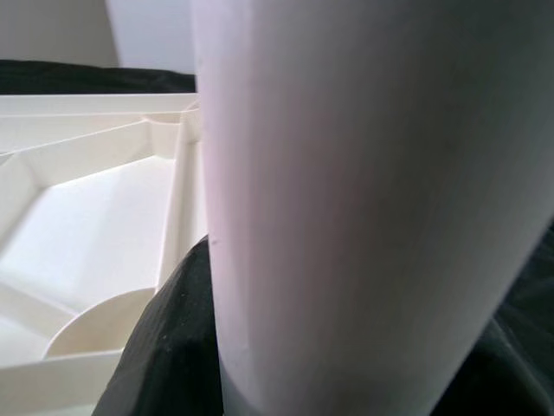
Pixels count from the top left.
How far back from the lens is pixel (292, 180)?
0.049 m
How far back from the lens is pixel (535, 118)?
0.044 m
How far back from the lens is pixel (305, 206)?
0.050 m
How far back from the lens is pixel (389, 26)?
0.039 m
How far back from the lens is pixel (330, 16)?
0.040 m
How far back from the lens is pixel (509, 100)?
0.042 m
